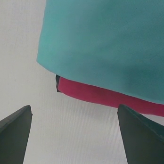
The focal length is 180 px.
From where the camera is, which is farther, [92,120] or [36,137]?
[36,137]

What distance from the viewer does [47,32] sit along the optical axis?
192 mm

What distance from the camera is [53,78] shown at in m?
0.27

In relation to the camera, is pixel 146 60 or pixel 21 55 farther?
pixel 21 55

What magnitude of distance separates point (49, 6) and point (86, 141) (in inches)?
7.35

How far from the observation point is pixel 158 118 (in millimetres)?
227

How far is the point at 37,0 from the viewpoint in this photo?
264mm

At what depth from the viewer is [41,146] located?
0.30m

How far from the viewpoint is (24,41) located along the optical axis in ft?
0.93

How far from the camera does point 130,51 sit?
0.504 feet

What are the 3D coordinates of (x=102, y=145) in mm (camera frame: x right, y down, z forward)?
(30, 90, 259)

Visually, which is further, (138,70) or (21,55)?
(21,55)

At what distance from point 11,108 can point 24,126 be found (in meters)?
0.20

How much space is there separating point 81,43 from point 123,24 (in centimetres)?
4.2

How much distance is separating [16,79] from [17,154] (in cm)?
20.5

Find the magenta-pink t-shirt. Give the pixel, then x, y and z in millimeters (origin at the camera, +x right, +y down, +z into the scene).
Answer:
[113, 96], at (32, 15, 191)

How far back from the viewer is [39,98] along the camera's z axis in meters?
0.29

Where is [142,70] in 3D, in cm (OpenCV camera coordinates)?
(5.1, -0.9, 15.5)
